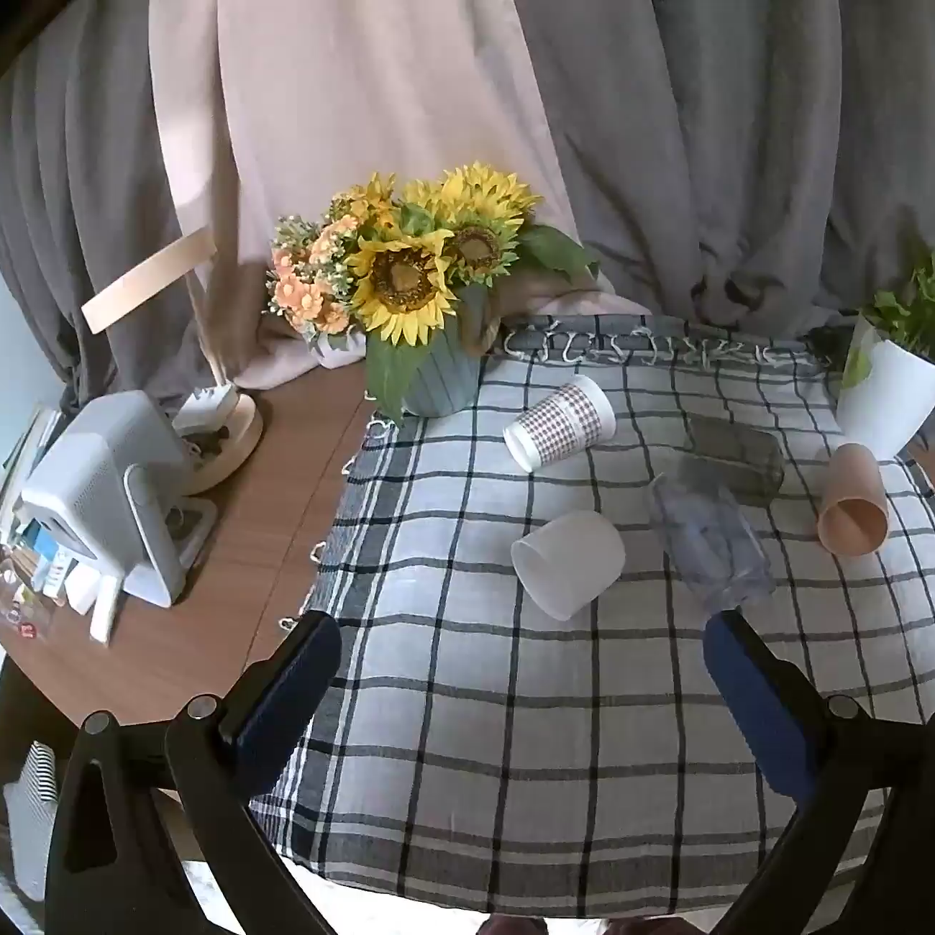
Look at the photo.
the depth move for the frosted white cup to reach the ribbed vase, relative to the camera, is farther
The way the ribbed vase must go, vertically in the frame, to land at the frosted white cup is down.
